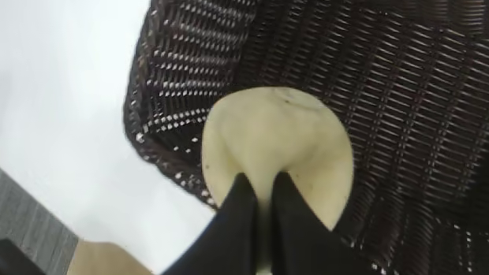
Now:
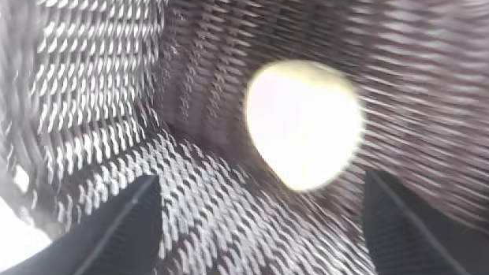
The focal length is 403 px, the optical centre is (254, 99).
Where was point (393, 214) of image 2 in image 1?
on the gripper
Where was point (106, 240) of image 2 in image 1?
on the gripper
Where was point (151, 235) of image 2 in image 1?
on the gripper
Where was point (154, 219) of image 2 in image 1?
on the gripper
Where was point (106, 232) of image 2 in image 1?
on the gripper
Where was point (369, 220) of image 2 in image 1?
on the gripper
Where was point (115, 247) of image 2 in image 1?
on the gripper
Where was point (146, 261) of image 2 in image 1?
on the gripper
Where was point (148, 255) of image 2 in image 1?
on the gripper
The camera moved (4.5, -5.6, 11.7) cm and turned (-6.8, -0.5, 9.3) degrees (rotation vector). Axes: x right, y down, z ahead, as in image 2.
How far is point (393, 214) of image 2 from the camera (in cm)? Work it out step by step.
Same point in image 1: it moves with the camera, so can't triangulate
Estimated depth: about 9.9 cm
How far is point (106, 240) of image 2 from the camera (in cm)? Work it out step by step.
Same point in image 1: it moves with the camera, so can't triangulate
Estimated depth: about 8.3 cm
